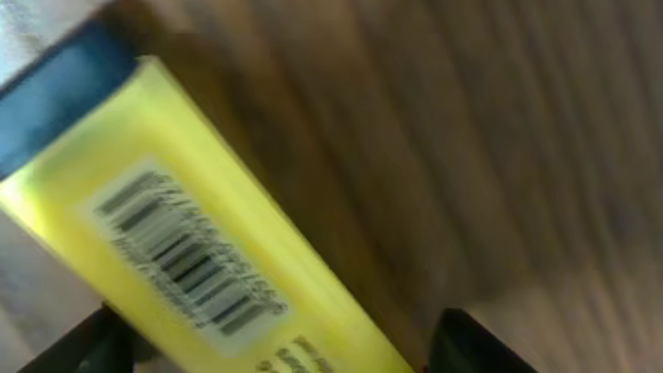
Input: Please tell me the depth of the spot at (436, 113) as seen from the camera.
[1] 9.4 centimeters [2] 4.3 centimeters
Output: 1
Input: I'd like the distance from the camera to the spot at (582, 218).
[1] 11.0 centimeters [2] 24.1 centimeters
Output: 1
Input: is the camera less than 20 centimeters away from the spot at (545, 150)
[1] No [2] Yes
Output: 2
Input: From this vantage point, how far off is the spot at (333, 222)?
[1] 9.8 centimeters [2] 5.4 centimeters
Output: 1
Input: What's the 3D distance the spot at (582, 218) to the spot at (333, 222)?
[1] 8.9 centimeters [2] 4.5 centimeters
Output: 2
